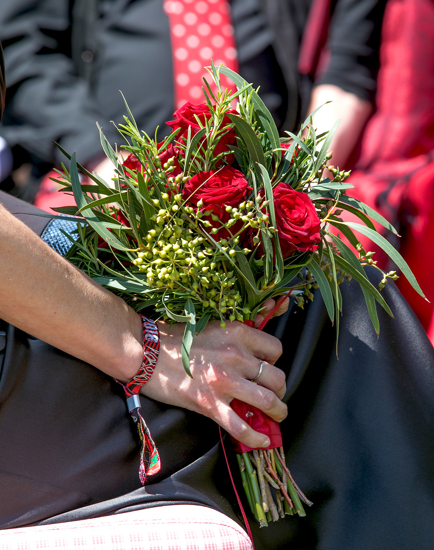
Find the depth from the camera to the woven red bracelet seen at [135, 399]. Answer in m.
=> 0.585 m
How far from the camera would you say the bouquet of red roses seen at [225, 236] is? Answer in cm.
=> 56.9 cm
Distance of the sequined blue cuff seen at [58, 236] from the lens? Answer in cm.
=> 65.5 cm
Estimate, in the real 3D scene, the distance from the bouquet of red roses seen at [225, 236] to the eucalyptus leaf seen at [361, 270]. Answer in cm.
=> 11.8 cm
